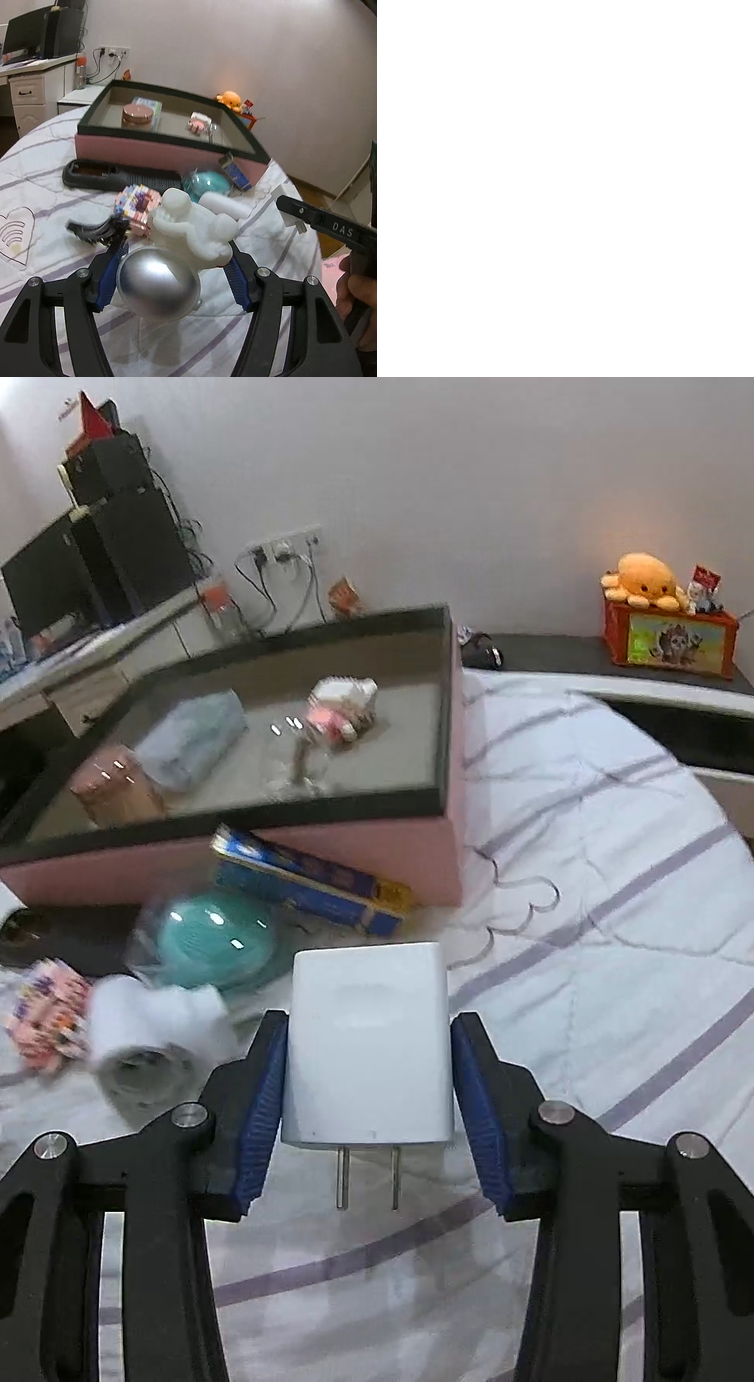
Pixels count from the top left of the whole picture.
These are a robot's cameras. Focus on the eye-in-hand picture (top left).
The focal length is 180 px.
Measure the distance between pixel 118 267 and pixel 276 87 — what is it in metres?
1.701

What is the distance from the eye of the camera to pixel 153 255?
3.47 inches

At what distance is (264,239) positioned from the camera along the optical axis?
0.219 m

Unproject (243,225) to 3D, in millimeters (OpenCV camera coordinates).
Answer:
(74, 49, 226)

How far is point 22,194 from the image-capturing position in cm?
13.8

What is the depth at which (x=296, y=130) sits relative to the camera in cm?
155.6

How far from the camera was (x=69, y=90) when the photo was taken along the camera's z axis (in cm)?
94.9

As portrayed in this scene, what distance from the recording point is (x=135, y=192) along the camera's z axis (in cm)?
17.7

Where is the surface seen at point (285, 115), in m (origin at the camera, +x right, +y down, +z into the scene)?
(0.949, -0.698, 1.444)

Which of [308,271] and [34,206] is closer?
[34,206]

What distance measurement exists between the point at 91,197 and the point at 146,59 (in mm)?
1328

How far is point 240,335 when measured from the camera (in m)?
0.121

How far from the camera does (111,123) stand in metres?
0.288

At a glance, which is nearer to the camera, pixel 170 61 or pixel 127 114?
pixel 127 114

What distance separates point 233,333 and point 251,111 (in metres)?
1.628

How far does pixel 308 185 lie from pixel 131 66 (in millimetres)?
2529

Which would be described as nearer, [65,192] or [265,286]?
[265,286]
